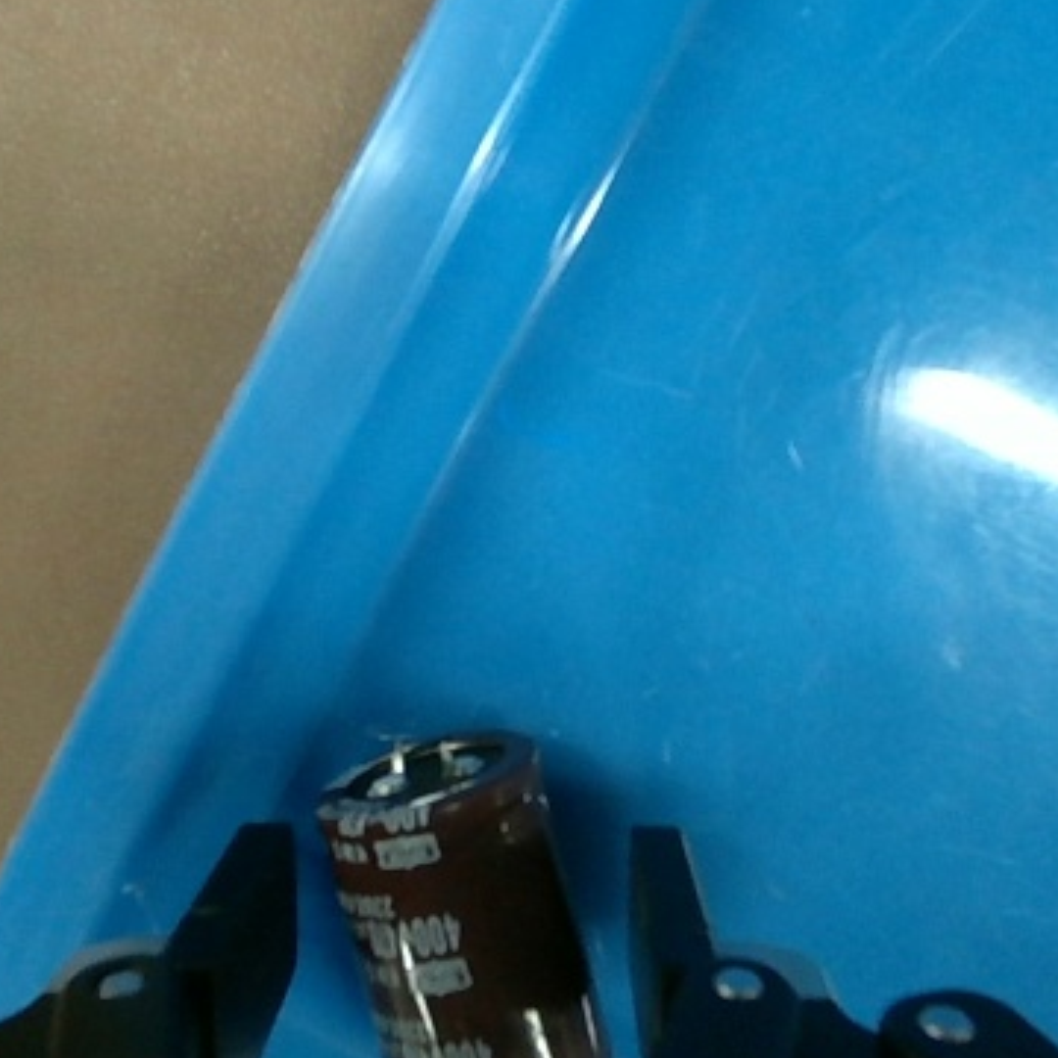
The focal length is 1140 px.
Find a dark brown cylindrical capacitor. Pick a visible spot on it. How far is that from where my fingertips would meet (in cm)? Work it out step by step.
Where the fingertips would meet: pixel (458, 925), depth ≈ 16.4 cm
Dark brown cylindrical capacitor: pixel (462, 938), depth ≈ 13.5 cm
Forward = object depth − fingertip depth = 13.5 − 16.4 = -2.9 cm
Right of the fingertips ≈ 0.2 cm
Down from the fingertips ≈ -0.9 cm
Distance = √(forward² + right² + down²) = √((-2.9)² + 0.2² + (-0.9)²) = 3.0 cm
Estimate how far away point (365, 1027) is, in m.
0.165
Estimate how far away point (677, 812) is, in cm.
16.2
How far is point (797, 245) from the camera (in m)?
0.154
